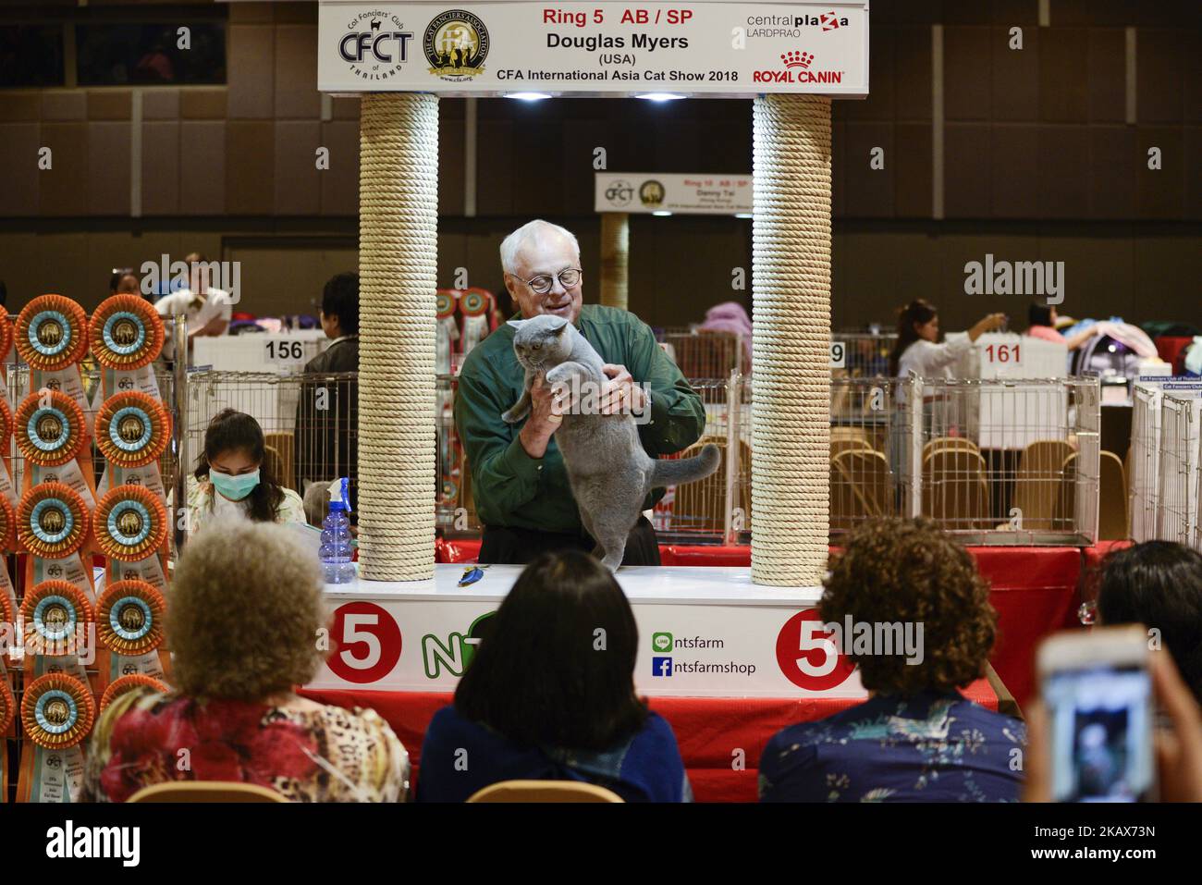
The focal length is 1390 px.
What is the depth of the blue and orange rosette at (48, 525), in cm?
319.7
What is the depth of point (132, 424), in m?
3.189
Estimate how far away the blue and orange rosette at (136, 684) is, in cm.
320.3
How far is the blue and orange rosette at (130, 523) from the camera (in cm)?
319.7
